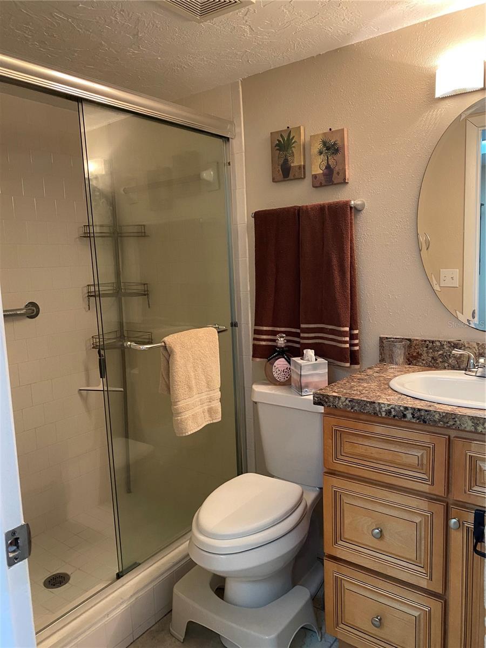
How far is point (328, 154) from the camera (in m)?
1.862
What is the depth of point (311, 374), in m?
1.914
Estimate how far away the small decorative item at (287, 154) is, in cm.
198.1
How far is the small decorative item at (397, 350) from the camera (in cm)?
182.6
